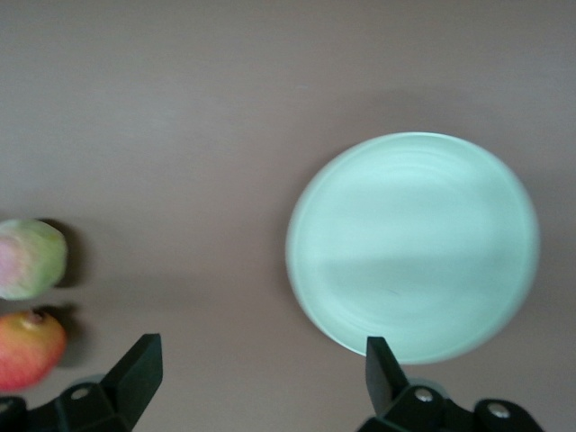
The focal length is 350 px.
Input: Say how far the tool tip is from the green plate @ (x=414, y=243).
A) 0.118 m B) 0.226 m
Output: B
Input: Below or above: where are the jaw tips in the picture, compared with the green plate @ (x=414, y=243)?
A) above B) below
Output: B
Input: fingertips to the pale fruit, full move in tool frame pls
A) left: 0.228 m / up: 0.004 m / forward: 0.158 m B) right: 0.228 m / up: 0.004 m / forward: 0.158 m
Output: A
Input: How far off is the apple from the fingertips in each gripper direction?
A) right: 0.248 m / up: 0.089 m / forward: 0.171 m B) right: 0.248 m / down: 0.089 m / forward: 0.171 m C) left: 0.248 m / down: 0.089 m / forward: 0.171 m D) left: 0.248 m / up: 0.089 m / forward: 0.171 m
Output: C
